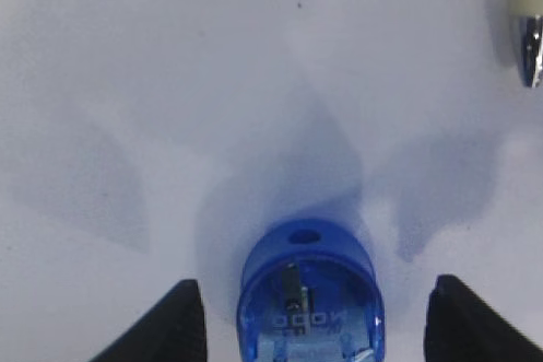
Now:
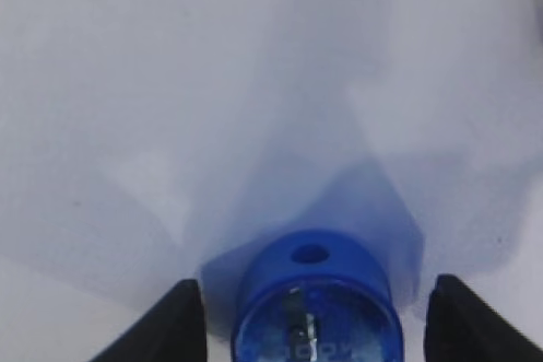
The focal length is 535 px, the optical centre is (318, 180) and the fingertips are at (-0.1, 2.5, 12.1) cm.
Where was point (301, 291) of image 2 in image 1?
[296, 266]
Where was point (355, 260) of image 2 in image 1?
[343, 242]
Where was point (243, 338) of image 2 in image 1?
[246, 310]
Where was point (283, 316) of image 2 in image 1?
[281, 289]
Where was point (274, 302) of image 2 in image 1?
[274, 276]
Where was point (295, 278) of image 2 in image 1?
[292, 255]
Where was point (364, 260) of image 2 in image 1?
[351, 243]
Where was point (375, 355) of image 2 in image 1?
[361, 329]
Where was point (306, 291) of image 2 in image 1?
[301, 266]
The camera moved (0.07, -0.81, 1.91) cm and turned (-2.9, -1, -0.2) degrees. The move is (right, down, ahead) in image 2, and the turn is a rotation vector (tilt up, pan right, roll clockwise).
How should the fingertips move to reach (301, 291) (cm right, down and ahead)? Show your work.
Match in image 1: (296, 266)
Lens distortion: small
Without the rotation = (296, 266) rotated by (2.9, 1, 0.2) degrees = (305, 238)
Parallax in y = 238 - 291 = -53 px
Pixels from centre = 238 - 180 = 58 px
Depth = (focal length · move down - pixels from centre · move ahead) / parallax = (535 · (-0.81) - 58 · 1.91) / (-53) = (-433.35 - 110.78) / (-53) = -544.13 / (-53) = 10.3 cm
Right of the camera = (x - centre x) · depth / focal length = (301 - 318) · 10.3 / 535 = -0.3 cm
Down from the camera = (y - centre y) · depth / focal length = (291 - 180) · 10.3 / 535 = 2.1 cm
Offset = (right, down, depth) - fingertips = (-0.3, 2.1, 10.3) - (-0.1, 2.5, 12.1) = (-0.2, -0.4, -1.8) cm
Is that point where the fingertips would close? maybe
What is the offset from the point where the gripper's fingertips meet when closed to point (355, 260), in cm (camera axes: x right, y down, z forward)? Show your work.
Match in image 1: (343, 242)
Lens distortion: small
Without the rotation = (343, 242) rotated by (2.9, 1, 0.2) degrees = (352, 215)
Parallax in y = 215 - 260 = -45 px
Pixels from centre = 215 - 180 = 35 px
Depth = (focal length · move down - pixels from centre · move ahead) / parallax = (535 · (-0.81) - 35 · 1.91) / (-45) = (-433.35 - 66.85) / (-45) = -500.2 / (-45) = 11.1 cm
Right of the camera = (x - centre x) · depth / focal length = (355 - 318) · 11.1 / 535 = 0.8 cm
Down from the camera = (y - centre y) · depth / focal length = (260 - 180) · 11.1 / 535 = 1.7 cm
Offset = (right, down, depth) - fingertips = (0.8, 1.7, 11.1) - (-0.1, 2.5, 12.1) = (0.9, -0.8, -1.0) cm
Is that point where the fingertips would close? maybe
